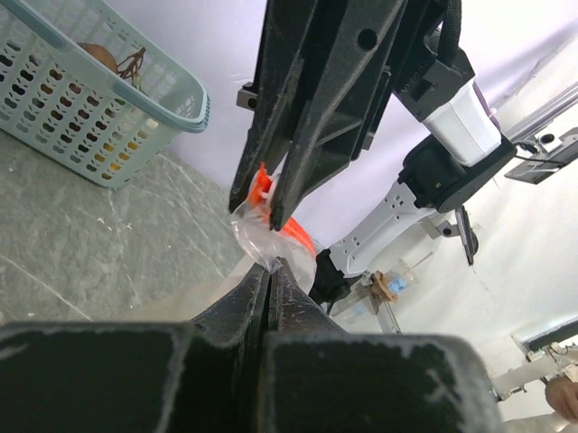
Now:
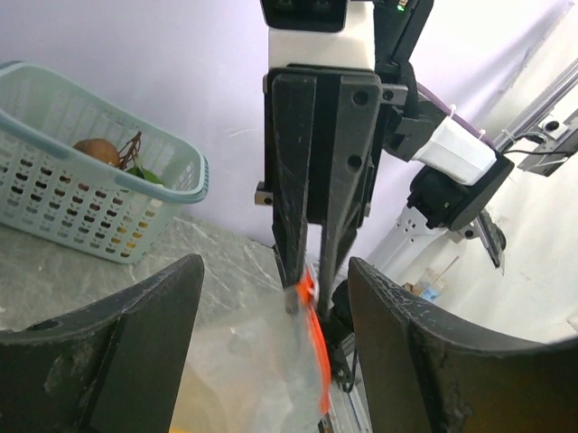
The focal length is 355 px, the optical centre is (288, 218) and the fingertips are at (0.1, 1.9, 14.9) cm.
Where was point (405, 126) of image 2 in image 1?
[435, 72]
